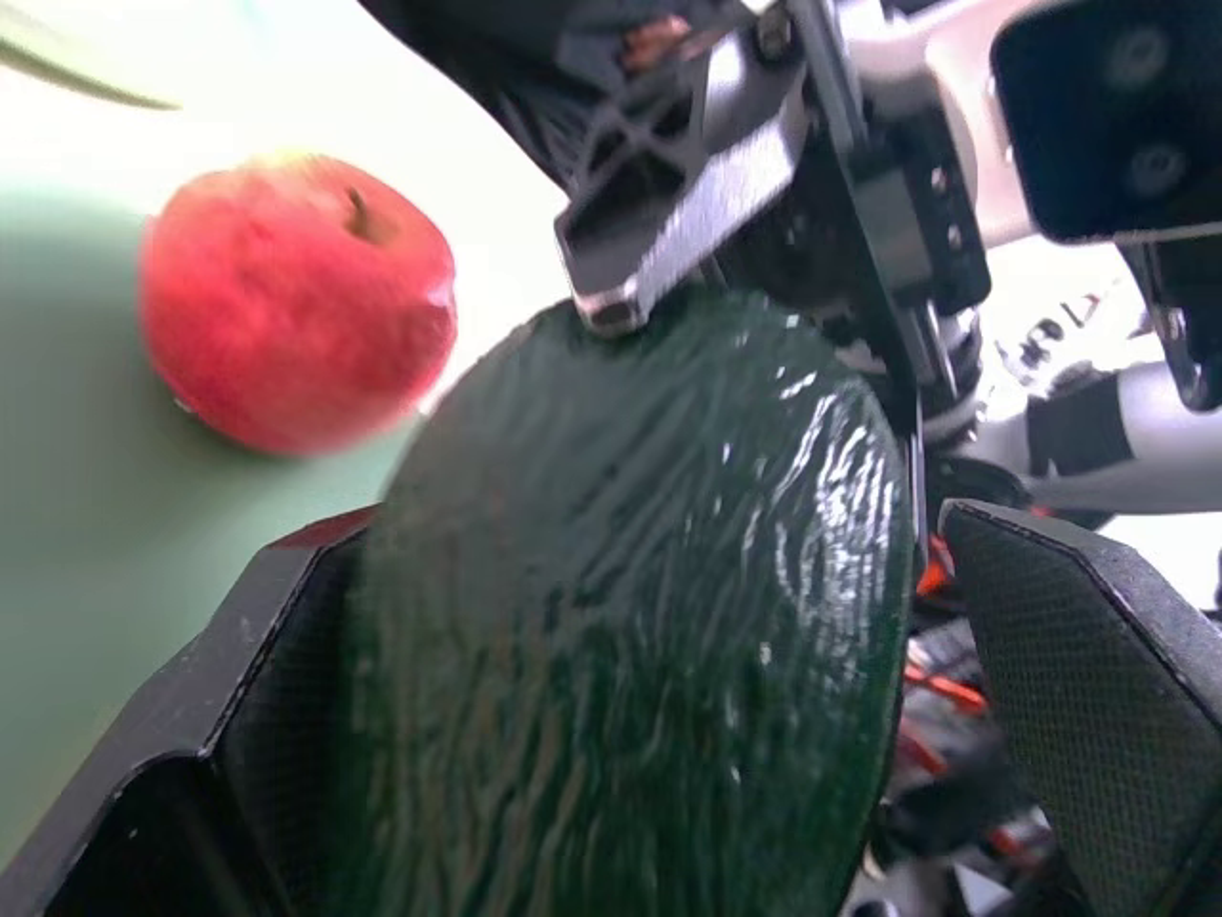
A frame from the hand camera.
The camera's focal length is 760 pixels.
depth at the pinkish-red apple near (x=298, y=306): 166 millimeters
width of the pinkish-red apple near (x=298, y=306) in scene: 71 millimeters
